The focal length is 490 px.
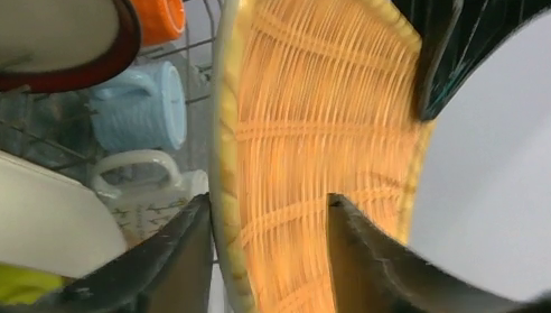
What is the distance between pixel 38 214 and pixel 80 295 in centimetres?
14.8

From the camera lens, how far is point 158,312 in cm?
6.7

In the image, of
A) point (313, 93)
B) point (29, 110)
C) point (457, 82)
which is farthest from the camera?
point (29, 110)

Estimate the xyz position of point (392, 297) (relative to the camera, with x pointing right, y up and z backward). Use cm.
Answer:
(1.7, -2.1, -7.2)

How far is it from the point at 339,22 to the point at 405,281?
5.81 inches

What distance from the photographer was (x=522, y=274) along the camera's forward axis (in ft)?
2.209

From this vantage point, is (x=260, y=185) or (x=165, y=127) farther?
(x=165, y=127)

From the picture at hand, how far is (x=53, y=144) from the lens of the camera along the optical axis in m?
0.523

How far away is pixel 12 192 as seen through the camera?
199 mm

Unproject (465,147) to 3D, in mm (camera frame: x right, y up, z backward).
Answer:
(303, 15, -771)

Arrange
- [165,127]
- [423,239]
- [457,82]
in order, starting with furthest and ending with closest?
[423,239], [165,127], [457,82]

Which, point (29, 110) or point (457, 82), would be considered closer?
point (457, 82)

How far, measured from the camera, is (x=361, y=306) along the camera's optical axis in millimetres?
76

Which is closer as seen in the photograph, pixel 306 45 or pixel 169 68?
pixel 306 45

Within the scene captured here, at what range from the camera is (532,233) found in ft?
2.262

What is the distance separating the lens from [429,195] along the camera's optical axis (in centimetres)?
76.1

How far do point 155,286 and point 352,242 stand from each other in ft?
0.147

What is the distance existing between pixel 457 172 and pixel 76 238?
65.9 cm

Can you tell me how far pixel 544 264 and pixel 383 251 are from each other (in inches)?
26.95

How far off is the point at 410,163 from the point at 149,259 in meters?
0.238

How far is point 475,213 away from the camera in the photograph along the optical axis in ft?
2.382

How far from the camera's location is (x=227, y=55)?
13.4cm

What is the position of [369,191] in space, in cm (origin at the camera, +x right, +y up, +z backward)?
(5.3, -1.9, -27.4)
